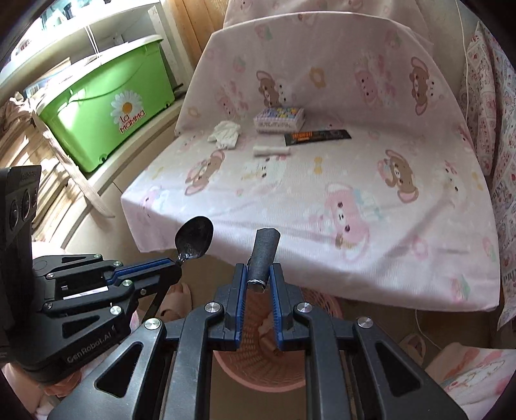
[INFO] the green storage bin depth value: 0.342 m
[INFO] closer to viewer the black wrapper vs the pink bear-print seat: the pink bear-print seat
[INFO] Euclidean distance the crumpled white tissue located at column 226, row 134 to the colourful box located at column 279, row 119: 0.093 m
[INFO] width (the dark grey cylinder): 0.016 m
[INFO] deeper object, the crumpled white tissue vs the small white roll: the crumpled white tissue
